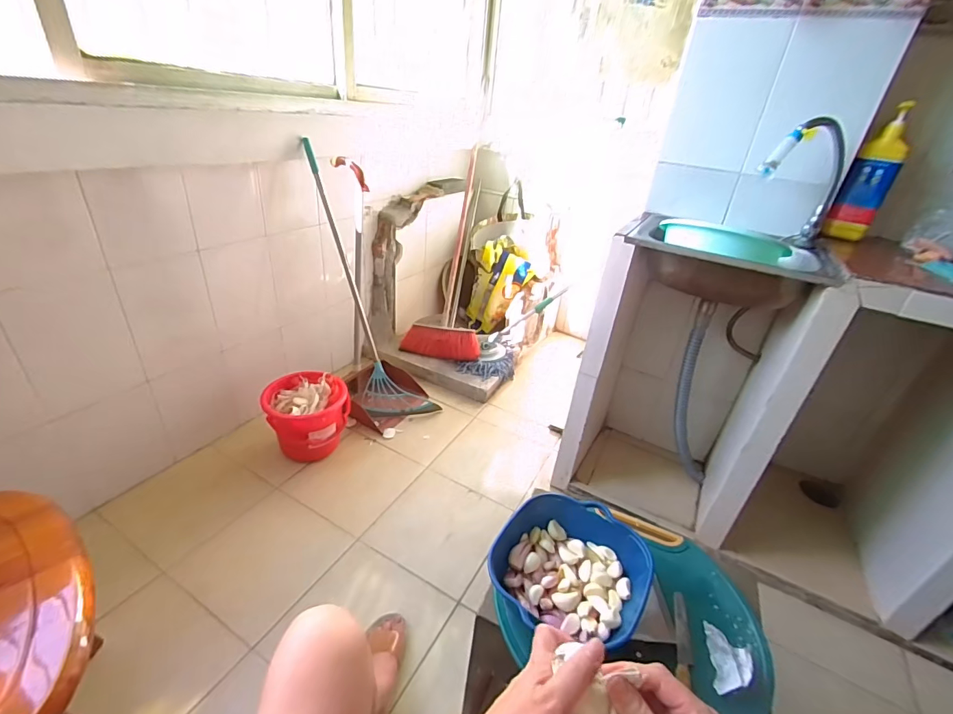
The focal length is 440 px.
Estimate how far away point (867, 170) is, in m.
0.938
